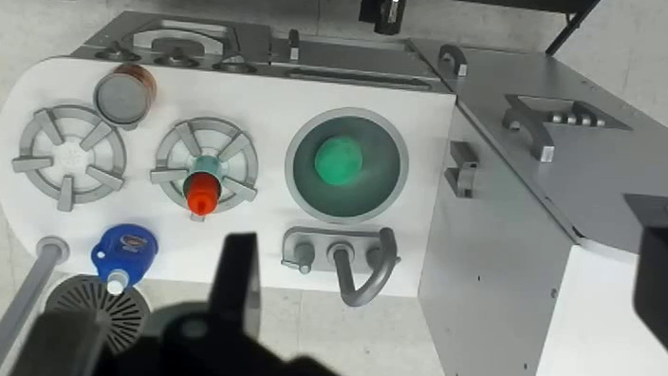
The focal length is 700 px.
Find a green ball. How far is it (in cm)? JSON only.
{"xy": [341, 157], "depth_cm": 93.9}
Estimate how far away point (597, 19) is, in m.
1.35
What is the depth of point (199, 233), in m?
0.96
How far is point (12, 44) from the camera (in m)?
1.31
